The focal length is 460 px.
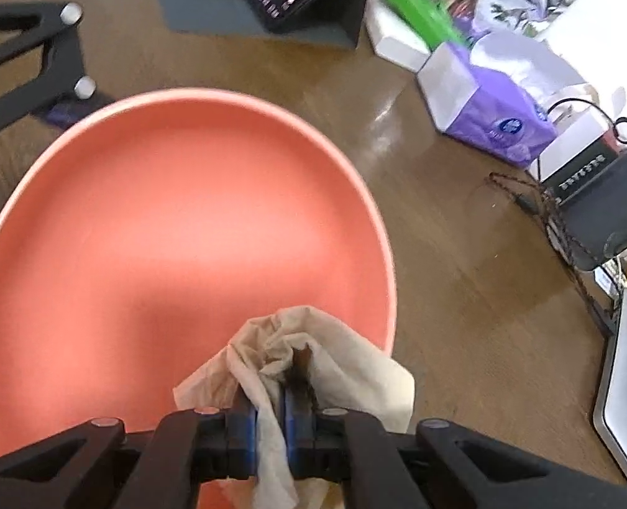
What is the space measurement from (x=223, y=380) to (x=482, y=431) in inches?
9.31

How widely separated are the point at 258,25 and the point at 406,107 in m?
0.172

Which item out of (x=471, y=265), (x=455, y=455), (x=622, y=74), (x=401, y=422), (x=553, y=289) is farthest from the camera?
(x=622, y=74)

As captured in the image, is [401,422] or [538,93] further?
[538,93]

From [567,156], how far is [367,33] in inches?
11.19

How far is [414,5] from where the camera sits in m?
0.505

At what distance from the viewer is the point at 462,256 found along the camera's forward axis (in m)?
0.379

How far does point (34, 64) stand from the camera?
277 millimetres

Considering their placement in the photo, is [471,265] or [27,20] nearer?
[27,20]

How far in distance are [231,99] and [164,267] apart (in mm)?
61

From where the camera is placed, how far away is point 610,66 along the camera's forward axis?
50.4 centimetres

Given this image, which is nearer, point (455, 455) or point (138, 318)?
point (455, 455)

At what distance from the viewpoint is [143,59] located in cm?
32.6

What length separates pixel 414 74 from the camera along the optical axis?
1.698 ft

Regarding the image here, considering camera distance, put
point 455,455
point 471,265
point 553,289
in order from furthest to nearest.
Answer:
1. point 553,289
2. point 471,265
3. point 455,455

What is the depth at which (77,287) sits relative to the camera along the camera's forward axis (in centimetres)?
13.7

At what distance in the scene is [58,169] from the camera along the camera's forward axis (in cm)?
11.8

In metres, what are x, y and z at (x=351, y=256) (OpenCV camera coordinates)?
(0.013, 0.001, 0.159)

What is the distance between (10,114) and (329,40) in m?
0.407

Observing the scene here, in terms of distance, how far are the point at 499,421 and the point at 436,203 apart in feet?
0.630

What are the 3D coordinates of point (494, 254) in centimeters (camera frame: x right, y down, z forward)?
(16.8, -0.2, 40.5)

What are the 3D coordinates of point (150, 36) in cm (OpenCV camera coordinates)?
(-13.3, -18.7, 34.5)

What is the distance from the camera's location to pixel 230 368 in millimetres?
131
